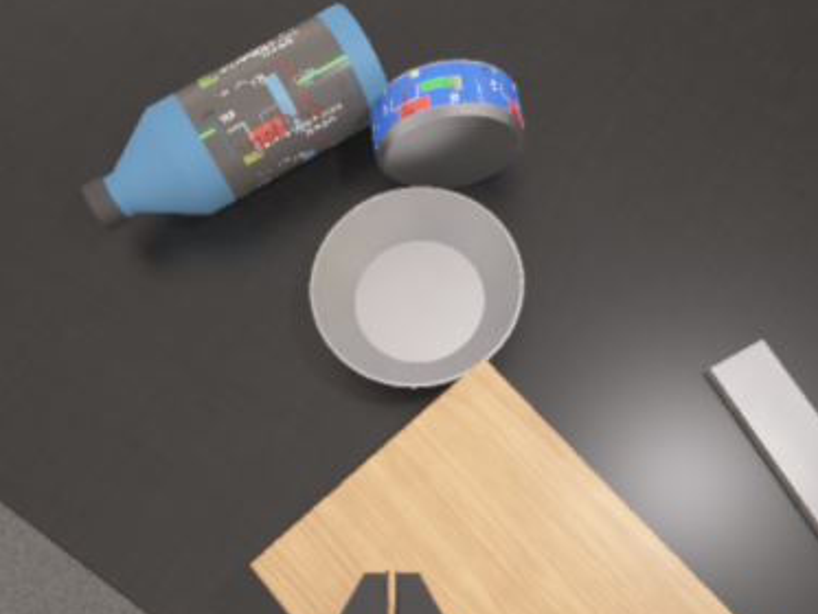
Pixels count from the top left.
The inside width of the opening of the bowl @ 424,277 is 11.6 cm.
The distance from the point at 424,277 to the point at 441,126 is 9.0 cm.
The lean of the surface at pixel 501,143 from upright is 0 degrees.
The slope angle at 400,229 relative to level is 51 degrees.
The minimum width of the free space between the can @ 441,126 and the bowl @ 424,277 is 1.1 cm.
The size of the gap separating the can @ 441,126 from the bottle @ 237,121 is 0.8 cm.
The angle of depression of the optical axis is 69 degrees.
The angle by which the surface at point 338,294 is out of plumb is 38 degrees.
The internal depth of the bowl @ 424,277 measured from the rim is 2.6 cm.
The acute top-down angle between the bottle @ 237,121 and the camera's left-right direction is 31 degrees.
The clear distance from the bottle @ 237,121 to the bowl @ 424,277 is 4.8 cm.
